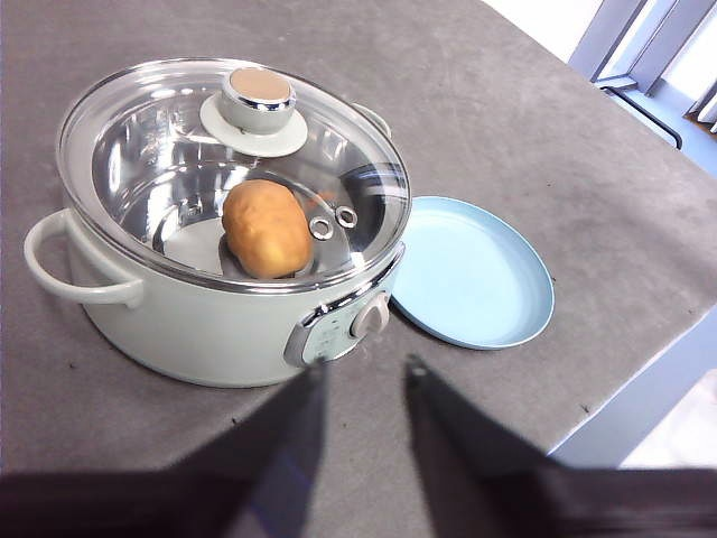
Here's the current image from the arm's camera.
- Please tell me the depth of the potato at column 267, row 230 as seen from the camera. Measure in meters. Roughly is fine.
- about 0.37 metres
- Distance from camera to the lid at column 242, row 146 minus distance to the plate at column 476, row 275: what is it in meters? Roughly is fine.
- about -0.22 metres
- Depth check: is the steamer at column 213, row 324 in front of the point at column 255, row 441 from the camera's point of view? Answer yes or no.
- no
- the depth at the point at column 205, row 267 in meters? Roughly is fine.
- about 0.42 metres
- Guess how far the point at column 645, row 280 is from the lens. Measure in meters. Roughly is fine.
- about 0.63 metres
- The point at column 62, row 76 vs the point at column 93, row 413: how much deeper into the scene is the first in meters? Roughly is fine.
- about 0.22 metres
